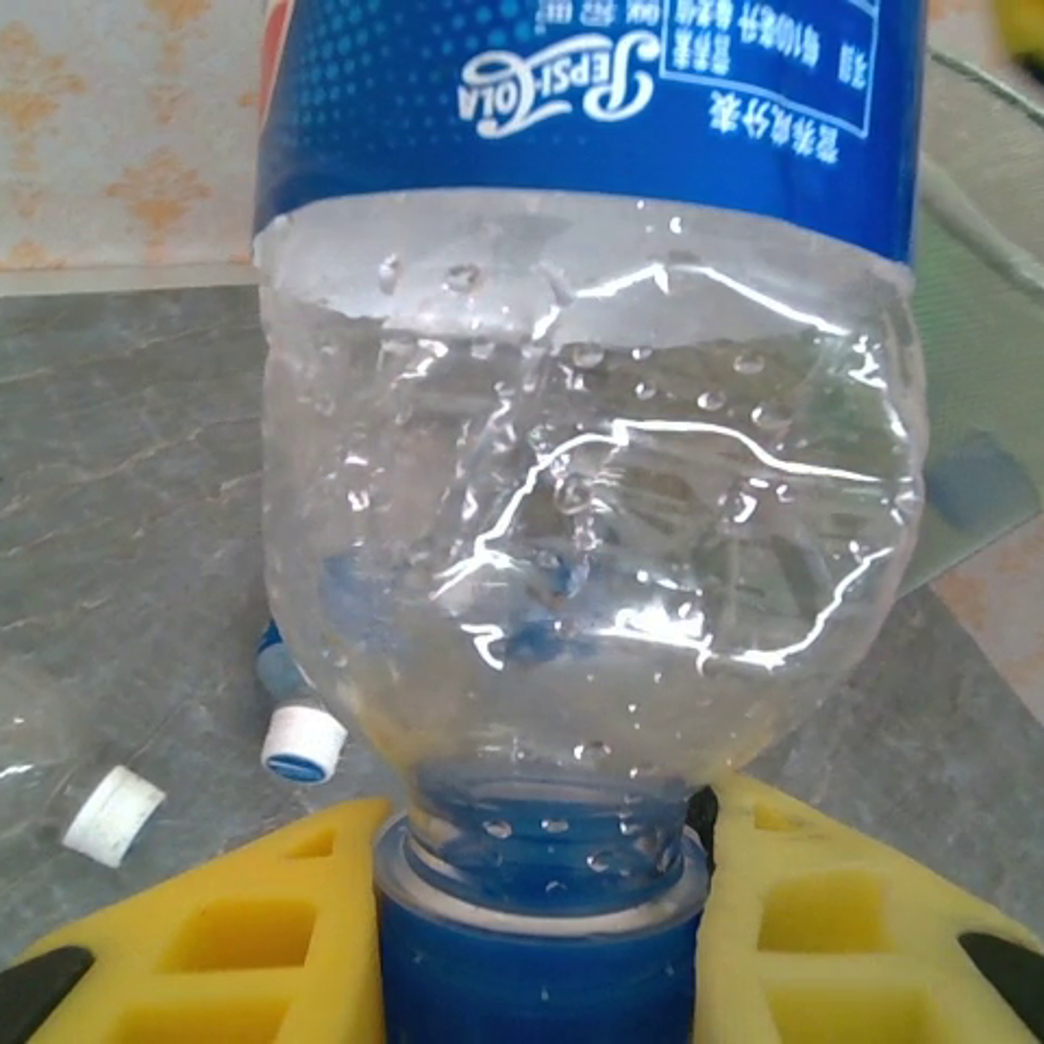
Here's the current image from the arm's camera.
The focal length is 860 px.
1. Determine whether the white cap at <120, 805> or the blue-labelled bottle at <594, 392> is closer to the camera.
the blue-labelled bottle
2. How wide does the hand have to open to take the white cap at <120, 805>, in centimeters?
around 2.0 centimeters
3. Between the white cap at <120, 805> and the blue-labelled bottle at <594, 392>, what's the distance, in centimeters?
around 29.9 centimeters
